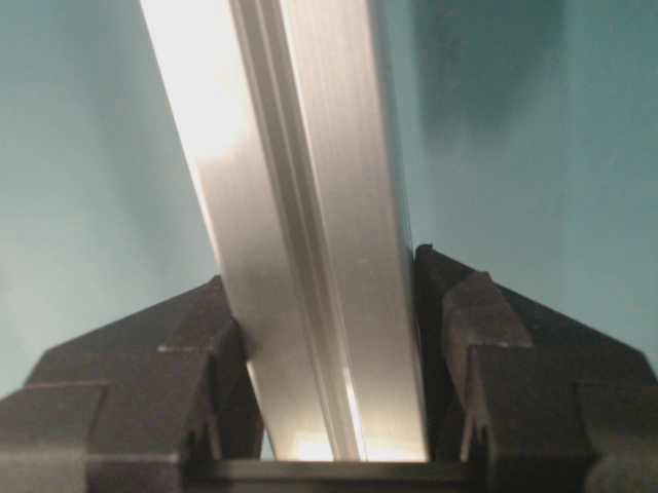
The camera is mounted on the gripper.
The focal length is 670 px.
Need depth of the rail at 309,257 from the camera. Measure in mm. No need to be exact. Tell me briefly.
The camera is 112 mm from the rail at 309,257.
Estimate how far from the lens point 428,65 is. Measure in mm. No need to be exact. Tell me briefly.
Maybe 224 mm.
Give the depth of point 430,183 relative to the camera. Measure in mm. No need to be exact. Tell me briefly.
The camera is 246 mm from point 430,183.
